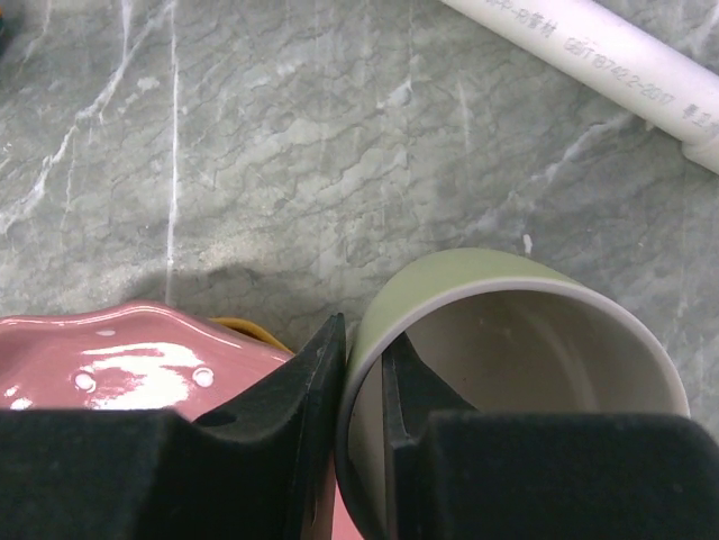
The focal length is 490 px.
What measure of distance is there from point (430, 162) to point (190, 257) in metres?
0.11

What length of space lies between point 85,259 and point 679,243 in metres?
0.26

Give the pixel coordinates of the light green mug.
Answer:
(460, 276)

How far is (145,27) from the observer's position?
20.5cm

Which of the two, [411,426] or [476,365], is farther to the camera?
[476,365]

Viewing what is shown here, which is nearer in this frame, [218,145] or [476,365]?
[476,365]

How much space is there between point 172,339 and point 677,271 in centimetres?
21.1

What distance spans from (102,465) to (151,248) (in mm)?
200

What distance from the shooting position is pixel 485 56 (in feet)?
0.66

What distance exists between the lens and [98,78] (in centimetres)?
20.8

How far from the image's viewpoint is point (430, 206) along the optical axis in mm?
209

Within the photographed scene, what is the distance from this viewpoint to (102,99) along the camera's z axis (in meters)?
0.21

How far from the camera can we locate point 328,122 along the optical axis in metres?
0.21

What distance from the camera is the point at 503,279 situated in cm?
10.2

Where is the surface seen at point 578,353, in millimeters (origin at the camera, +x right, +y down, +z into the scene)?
(64, 25, 140)

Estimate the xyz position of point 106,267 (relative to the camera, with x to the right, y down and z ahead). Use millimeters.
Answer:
(-111, -1, 219)

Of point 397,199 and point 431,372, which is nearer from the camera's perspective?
point 431,372

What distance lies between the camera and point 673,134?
0.19 meters
